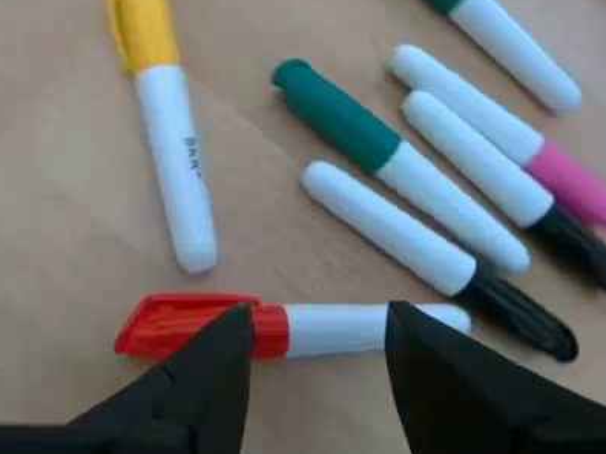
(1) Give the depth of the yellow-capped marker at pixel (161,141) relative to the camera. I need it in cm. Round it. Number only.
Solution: 13
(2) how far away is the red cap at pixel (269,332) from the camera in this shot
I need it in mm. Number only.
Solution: 119
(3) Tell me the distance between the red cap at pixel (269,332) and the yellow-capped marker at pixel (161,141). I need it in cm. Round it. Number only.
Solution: 6
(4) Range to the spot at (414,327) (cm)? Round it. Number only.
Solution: 9
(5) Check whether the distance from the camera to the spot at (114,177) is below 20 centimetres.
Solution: Yes
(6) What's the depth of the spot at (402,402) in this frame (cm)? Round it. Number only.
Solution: 9
